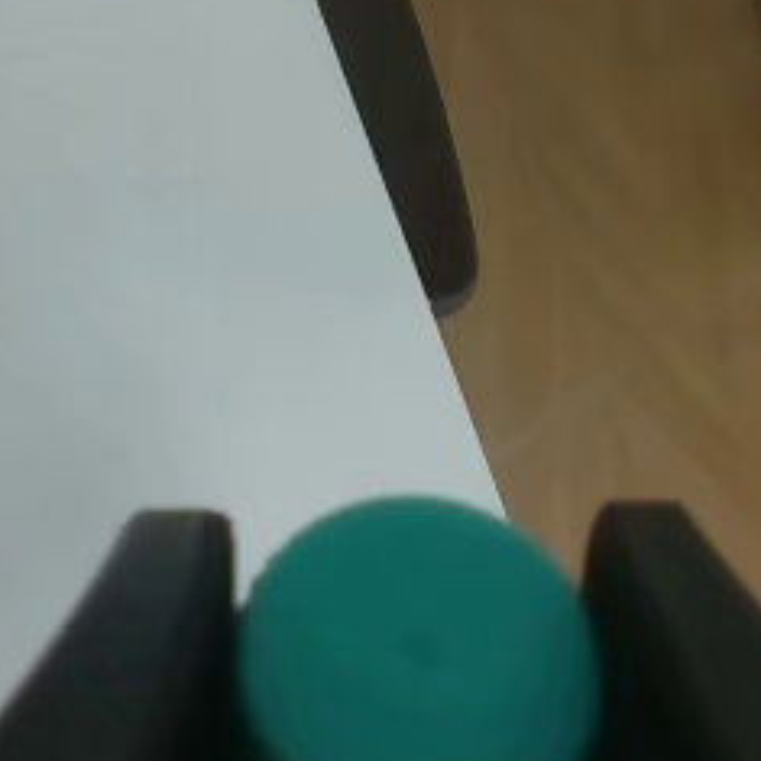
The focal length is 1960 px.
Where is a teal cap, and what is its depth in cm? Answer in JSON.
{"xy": [416, 694], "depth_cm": 10.2}
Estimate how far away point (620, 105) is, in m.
2.94
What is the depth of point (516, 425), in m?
2.38
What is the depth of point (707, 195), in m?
3.11
